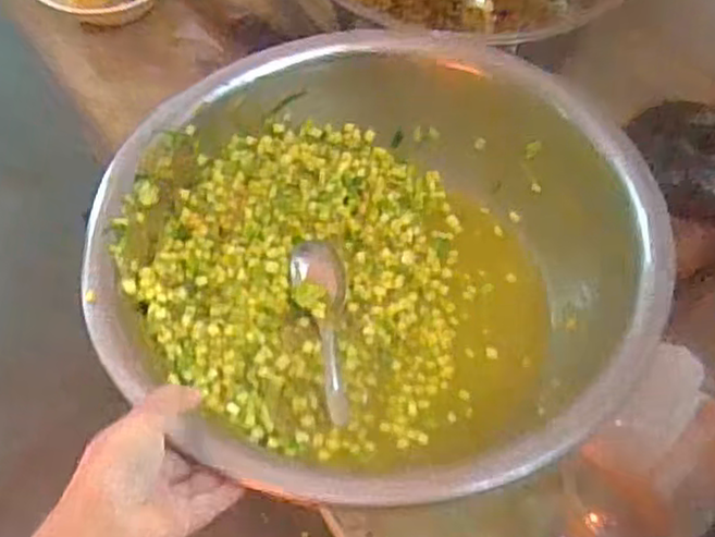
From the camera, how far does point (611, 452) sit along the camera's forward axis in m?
0.604

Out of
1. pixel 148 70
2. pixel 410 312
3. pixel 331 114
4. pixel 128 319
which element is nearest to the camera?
pixel 128 319

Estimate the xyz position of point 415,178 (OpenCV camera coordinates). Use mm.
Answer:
(55, -87, 751)

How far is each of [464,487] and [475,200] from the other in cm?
32.6

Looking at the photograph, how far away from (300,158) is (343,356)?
201mm

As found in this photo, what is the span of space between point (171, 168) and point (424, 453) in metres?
0.309

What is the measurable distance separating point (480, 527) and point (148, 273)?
0.321 m

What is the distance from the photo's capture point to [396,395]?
2.029 ft

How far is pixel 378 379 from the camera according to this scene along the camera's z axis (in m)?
0.624

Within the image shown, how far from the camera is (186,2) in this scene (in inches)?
37.59

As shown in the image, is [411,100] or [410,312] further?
[411,100]

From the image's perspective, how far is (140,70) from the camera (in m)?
0.859

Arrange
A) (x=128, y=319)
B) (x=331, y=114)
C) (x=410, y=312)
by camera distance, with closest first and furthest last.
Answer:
(x=128, y=319), (x=410, y=312), (x=331, y=114)

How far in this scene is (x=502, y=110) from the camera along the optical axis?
0.699 metres

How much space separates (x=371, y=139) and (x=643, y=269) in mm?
294

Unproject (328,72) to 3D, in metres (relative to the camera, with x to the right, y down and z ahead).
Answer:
(-0.027, -0.178, 0.709)

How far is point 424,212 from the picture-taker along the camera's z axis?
73.2cm

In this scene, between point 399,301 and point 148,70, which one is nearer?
point 399,301

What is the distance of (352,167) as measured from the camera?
72.9 cm

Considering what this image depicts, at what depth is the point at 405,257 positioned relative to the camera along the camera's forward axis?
0.680m

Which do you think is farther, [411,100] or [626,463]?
[411,100]

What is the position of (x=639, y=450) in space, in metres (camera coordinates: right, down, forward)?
(0.215, 0.139, 0.599)
